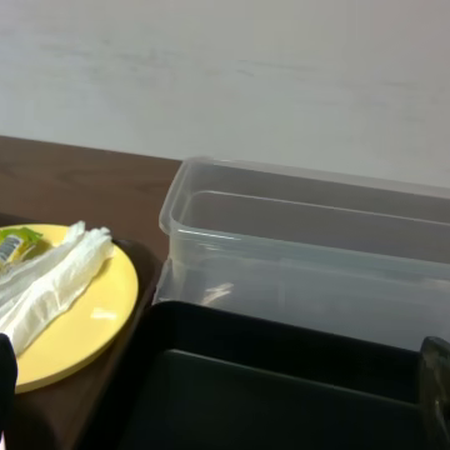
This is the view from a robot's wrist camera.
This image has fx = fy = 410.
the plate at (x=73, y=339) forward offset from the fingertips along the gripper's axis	17 centimetres
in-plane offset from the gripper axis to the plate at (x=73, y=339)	left by 10 centimetres, down by 13 centimetres
